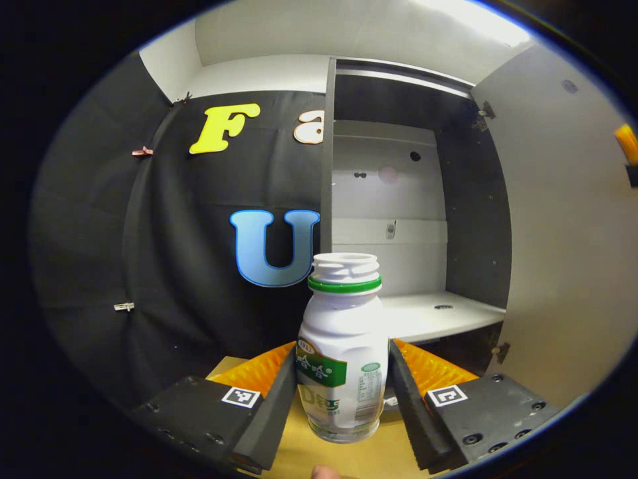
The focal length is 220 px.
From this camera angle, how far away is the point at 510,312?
10.13 inches

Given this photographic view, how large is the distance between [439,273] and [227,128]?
1.023 meters

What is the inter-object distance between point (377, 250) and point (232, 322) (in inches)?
22.96

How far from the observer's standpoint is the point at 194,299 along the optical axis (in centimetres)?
66.8

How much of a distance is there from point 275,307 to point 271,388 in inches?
25.95

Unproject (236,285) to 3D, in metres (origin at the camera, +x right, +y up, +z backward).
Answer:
(-0.291, -0.178, -0.692)

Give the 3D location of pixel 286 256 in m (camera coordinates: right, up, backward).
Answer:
(-0.111, -0.065, -0.719)

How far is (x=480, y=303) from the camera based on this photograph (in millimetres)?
368

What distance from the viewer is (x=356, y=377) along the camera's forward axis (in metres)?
0.091

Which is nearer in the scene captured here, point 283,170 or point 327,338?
point 327,338

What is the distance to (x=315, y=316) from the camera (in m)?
0.104

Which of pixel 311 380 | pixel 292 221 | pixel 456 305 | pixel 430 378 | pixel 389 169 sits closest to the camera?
pixel 430 378

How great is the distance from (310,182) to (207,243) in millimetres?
454

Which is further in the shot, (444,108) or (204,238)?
(204,238)

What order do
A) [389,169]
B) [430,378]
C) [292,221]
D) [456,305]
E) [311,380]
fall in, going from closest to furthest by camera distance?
[430,378] → [311,380] → [456,305] → [389,169] → [292,221]

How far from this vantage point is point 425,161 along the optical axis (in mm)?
577

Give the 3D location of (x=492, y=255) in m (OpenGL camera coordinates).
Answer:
(0.372, -0.040, -0.348)

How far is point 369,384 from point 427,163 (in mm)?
688

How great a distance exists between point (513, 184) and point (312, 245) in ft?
2.041

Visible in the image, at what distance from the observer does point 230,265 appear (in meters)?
0.697

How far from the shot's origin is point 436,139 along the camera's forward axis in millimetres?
566

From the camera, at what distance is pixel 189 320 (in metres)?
0.657

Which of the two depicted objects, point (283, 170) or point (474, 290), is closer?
point (474, 290)
